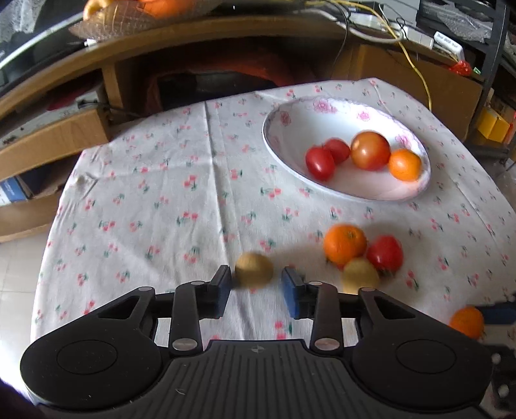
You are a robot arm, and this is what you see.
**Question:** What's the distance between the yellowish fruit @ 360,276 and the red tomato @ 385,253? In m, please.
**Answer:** ~0.028 m

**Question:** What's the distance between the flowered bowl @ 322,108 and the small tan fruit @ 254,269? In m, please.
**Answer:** ~0.233 m

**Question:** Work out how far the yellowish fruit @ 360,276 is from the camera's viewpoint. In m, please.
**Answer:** It's 0.144 m away.

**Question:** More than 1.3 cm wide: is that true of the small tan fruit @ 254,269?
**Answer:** yes

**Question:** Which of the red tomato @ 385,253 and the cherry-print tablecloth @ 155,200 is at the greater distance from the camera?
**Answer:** The cherry-print tablecloth is the farther one.

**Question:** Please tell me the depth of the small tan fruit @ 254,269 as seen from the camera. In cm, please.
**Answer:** Looks like 15.1 cm.

